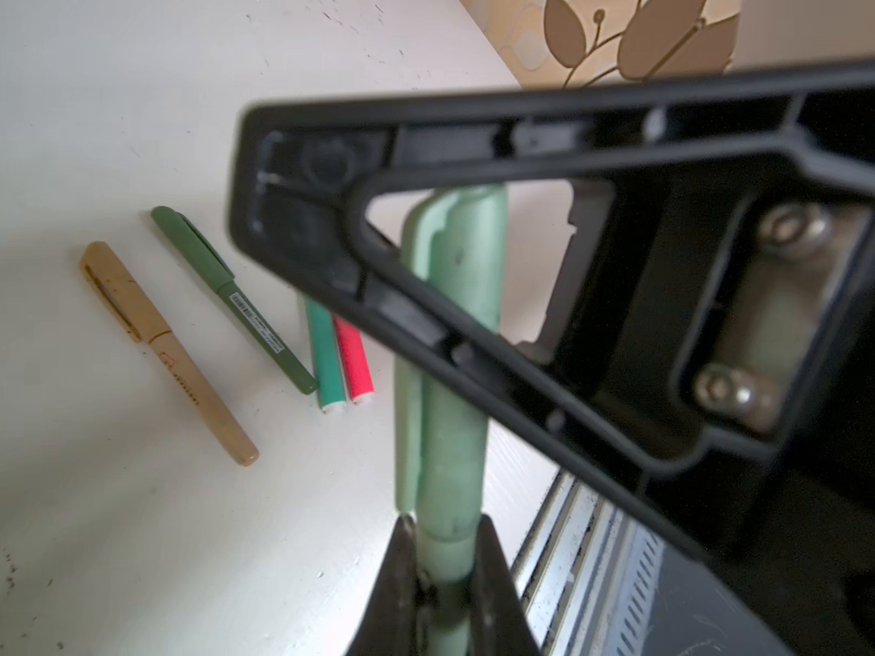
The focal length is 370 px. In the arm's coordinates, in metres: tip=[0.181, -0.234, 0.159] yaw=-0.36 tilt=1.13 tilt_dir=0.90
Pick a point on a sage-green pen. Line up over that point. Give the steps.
Sage-green pen: at (176, 226)
Going straight down, the gripper lands at: (301, 556)
Error right in the picture ≈ -0.109 m
Error up in the picture ≈ 0.157 m
Picture right, in the arm's axes = (cos(yaw), sin(yaw)) = (cos(-0.36), sin(-0.36)) = (0.936, -0.352)
Picture up, in the arm's axes = (-sin(yaw), cos(yaw)) = (0.352, 0.936)
Move = error right × picture right + error up × picture up = -0.109 × (0.936, -0.352) + 0.157 × (0.352, 0.936) = (-0.047, 0.185) m
Goal = tip + move = (0.181, -0.234) + (-0.047, 0.185) = (0.134, -0.049) m
Distance to move = √((-0.047)² + 0.185²) = 0.191 m
Lined up before moving (within 0.02 m)? 0.191 ≥ 0.02, so no
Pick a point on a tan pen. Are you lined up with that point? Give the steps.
Tan pen: at (106, 274)
Going straight down, the gripper lands at: (301, 556)
Error right in the picture ≈ -0.126 m
Error up in the picture ≈ 0.116 m
Picture right, in the arm's axes = (cos(yaw), sin(yaw)) = (cos(-0.36), sin(-0.36)) = (0.936, -0.352)
Picture up, in the arm's axes = (-sin(yaw), cos(yaw)) = (0.352, 0.936)
Move = error right × picture right + error up × picture up = -0.126 × (0.936, -0.352) + 0.116 × (0.352, 0.936) = (-0.077, 0.153) m
Goal = tip + move = (0.181, -0.234) + (-0.077, 0.153) = (0.104, -0.081) m
Distance to move = √((-0.077)² + 0.153²) = 0.171 m
Lined up (within 0.02 m)? 0.171 ≥ 0.02, so no
